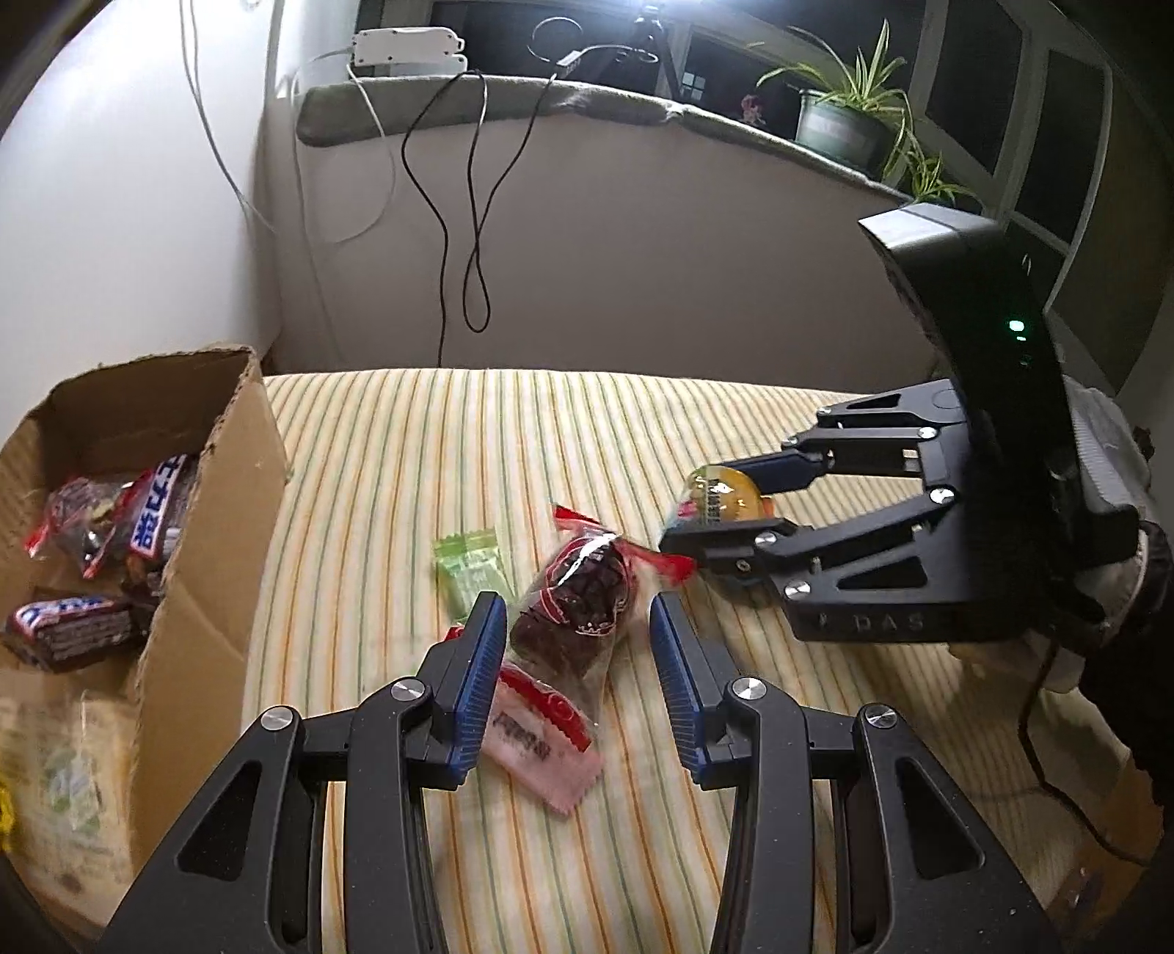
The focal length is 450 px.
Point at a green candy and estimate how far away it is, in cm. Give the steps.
Location: (469, 569)
Edge pixels: (437, 586), (503, 563)
Span in the image = √((503 - 437)² + (586 - 563)²) = 70 px
Physical span ≈ 2.6 cm
Distance = focal length × physical span / span in the image = 450 × 2.6 / 70 = 16.7 cm
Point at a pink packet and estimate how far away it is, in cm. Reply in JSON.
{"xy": [540, 734], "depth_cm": 12.2}
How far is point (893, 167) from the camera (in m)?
0.384
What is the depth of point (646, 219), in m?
0.472
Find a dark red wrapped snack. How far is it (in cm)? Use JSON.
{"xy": [580, 609], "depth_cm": 12.8}
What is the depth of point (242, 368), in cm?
13.8
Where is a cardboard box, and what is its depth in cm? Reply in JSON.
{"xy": [219, 514], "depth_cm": 10.5}
